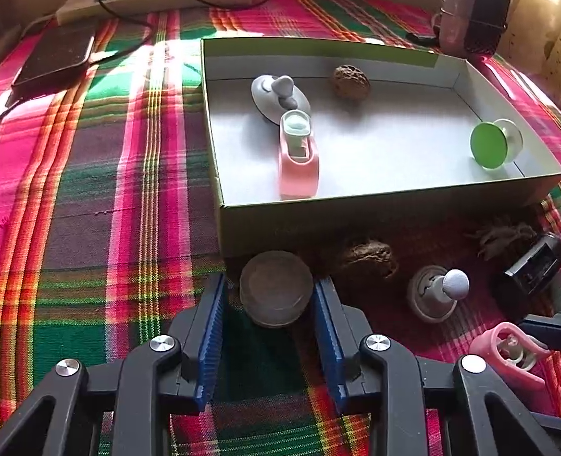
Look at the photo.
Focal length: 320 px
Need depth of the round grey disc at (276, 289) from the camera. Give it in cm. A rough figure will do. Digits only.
12

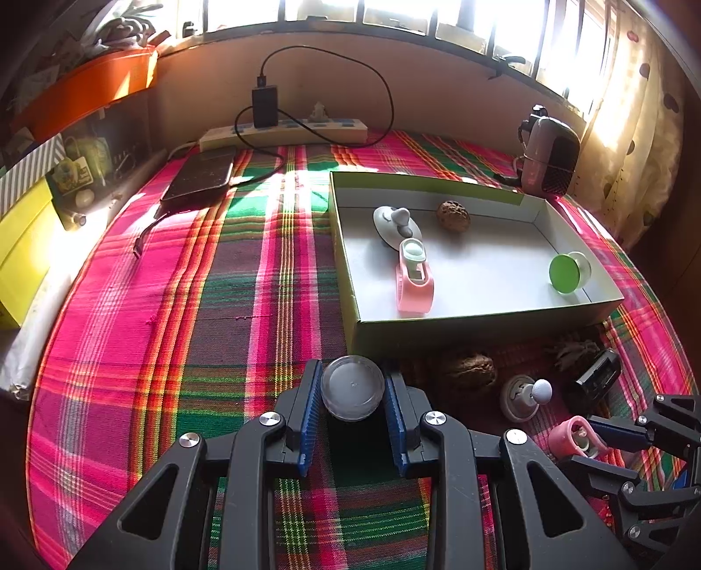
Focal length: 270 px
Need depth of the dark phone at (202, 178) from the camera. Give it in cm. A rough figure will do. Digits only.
24

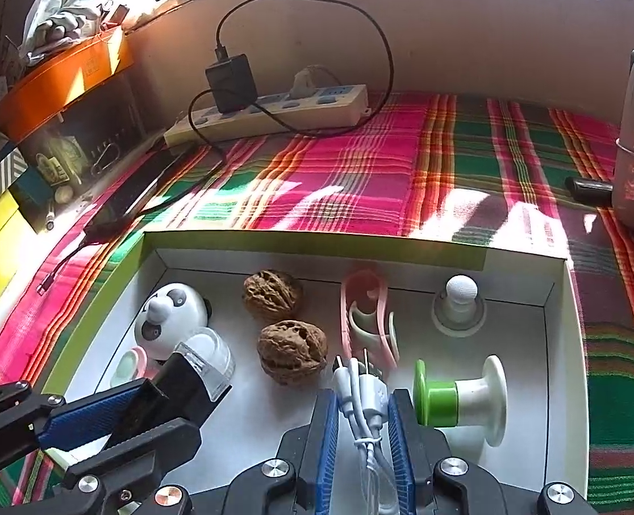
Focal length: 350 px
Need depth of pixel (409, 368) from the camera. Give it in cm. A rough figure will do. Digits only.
14

